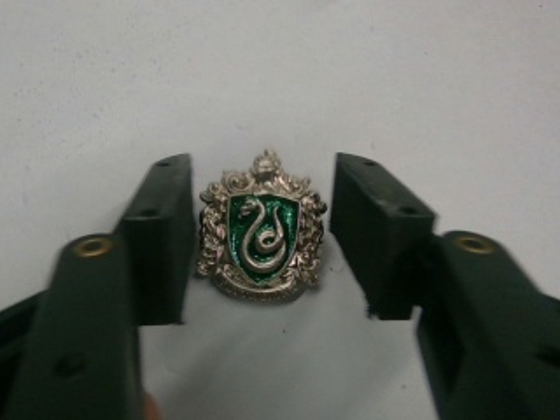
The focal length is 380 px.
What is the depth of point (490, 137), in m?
0.135
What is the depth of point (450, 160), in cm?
12.9
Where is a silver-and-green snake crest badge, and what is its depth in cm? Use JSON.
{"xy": [259, 216], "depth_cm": 9.2}
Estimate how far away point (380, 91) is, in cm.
13.9
